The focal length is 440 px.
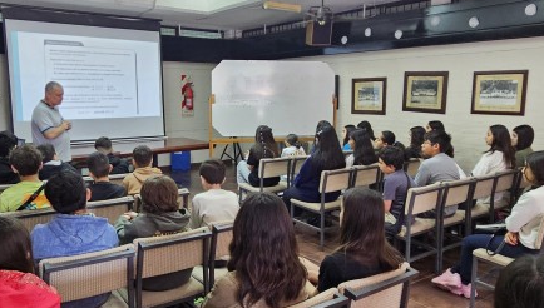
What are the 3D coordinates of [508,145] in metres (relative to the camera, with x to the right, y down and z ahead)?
(2.38, -0.08, 4.58)

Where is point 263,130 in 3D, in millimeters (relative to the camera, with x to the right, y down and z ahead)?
(-129, -302, 5794)

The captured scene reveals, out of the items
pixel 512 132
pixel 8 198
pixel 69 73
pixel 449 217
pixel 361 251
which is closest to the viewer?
pixel 361 251

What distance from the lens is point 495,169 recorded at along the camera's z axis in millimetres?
4598

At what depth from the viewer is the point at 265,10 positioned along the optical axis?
7.49 m

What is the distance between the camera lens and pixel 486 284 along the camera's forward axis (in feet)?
10.6

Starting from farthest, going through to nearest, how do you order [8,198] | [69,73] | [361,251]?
[69,73], [8,198], [361,251]

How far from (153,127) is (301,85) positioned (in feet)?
9.37

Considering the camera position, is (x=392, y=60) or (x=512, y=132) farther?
(x=392, y=60)

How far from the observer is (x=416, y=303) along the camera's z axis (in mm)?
3269

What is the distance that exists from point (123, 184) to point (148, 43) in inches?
185

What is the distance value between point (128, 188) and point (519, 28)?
4.84 meters

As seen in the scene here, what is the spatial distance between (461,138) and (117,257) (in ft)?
18.6

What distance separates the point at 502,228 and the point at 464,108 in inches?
123

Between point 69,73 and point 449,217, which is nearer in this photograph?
point 449,217

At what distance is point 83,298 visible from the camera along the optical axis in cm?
199

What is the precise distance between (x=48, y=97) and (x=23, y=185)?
6.98 feet

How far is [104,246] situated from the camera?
7.23 feet

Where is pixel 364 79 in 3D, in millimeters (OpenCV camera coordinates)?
(1580, -1297, 7772)

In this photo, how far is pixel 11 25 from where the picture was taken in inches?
250

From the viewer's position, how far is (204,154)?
9.84 m

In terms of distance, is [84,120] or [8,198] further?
[84,120]

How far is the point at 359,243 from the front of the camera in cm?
202
